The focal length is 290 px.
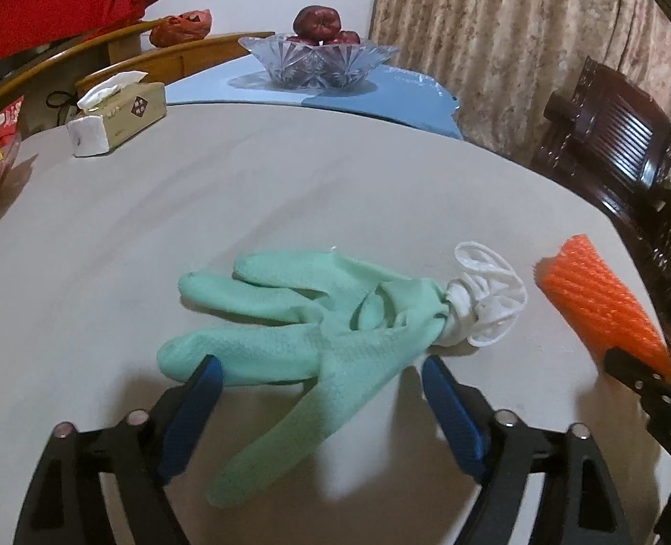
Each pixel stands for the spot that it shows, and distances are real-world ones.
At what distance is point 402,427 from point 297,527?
59 millimetres

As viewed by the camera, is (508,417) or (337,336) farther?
(337,336)

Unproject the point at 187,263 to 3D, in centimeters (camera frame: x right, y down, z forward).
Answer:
(-8.3, -0.5, 15.0)

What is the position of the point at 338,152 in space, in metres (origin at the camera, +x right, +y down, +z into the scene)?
(0.004, -0.109, 0.251)

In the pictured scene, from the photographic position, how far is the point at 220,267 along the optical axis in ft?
0.493

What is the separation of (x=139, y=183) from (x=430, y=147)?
0.949 ft

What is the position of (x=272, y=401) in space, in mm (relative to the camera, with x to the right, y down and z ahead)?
(-25, 52, 108)

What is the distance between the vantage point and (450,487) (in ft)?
0.291

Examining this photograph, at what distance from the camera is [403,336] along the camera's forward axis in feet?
0.360

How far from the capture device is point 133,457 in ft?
0.157

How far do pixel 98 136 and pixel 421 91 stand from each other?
566mm

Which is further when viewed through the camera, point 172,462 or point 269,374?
point 269,374

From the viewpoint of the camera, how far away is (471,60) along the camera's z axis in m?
1.415

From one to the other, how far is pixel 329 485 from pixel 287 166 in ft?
0.714

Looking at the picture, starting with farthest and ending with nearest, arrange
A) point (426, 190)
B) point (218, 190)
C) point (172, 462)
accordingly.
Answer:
point (426, 190)
point (218, 190)
point (172, 462)

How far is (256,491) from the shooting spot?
0.082 meters

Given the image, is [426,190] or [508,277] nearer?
[508,277]

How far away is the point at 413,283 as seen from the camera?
124 millimetres

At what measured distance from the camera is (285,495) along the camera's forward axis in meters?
0.083

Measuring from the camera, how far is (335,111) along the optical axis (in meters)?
0.335

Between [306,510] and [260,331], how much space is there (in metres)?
0.074

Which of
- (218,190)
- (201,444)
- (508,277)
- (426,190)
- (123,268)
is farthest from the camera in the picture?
(426,190)

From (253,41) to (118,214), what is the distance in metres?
0.372
